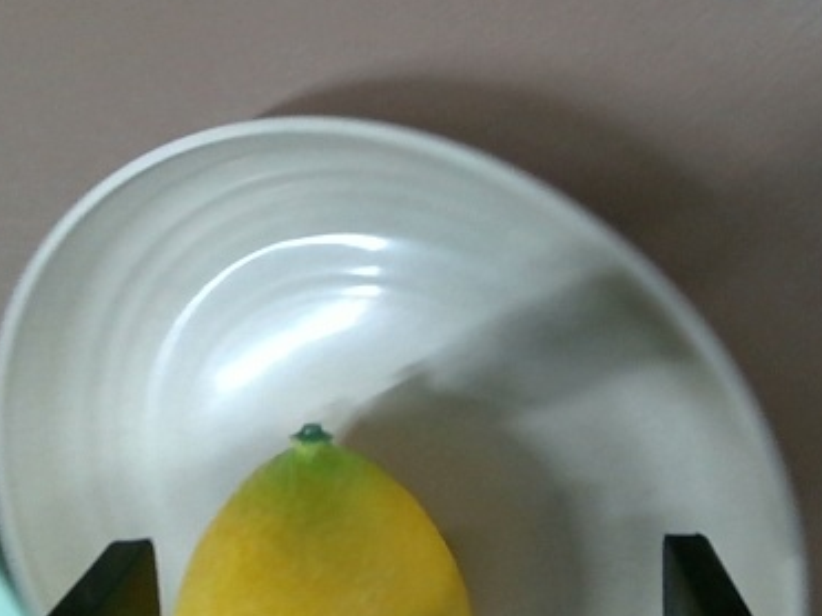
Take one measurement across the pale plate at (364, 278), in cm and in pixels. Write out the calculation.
True span ≈ 18.3 cm
Edges: (15, 295), (802, 573)
Span in the image = √((802 - 15)² + (573 - 295)²) = 835 px
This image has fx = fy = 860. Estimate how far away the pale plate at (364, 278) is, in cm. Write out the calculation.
Distance = focal length × true span / span in the image = 860 × 18.3 / 835 = 18.8 cm
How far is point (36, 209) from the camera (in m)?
0.231
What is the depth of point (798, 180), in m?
0.170
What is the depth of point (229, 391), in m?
0.211
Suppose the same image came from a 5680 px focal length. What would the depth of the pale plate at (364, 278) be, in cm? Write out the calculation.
Distance = focal length × true span / span in the image = 5680 × 18.3 / 835 = 124.5 cm
